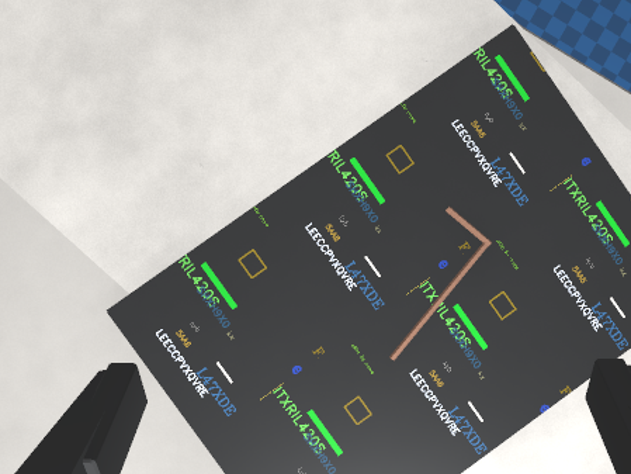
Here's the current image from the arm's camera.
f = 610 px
Query: Estimate how far from the lens the hex key near x=451, y=284 is. Use inches. Reply in plain English.
Result: 11.4 inches, roughly.
Query: If I'm looking through this camera, how far away is the book near x=367, y=270? Use inches. Reply in plain English.
Result: The depth is 11.5 inches.
Query: Depth estimate for the spot at pixel x=537, y=21, please. Use inches. Reply in plain English.
Result: Roughly 42.2 inches.
Query: Can you measure the book near x=367, y=270 to the hex key near x=451, y=284? Use inches. Reply in plain English.
Result: It's about 1.6 inches.
Query: Straight-line distance, the spot at pixel x=578, y=433 to the spot at pixel x=10, y=11? Use inches. Reply in plain English.
Result: Approximately 13.9 inches.
Query: What depth does the camera see the spot at pixel x=380, y=318 at? Use inches. Reply in plain English.
Result: It's 11.5 inches away.
Query: Find the distance between the spot at pixel x=578, y=433 and the camera. Use inches. Reply in plain English.
Result: It's about 11.9 inches away.
Query: Depth of the spot at pixel x=10, y=11 from the viewer? Use inches. Reply in plain English.
Result: Roughly 12.2 inches from the viewpoint.
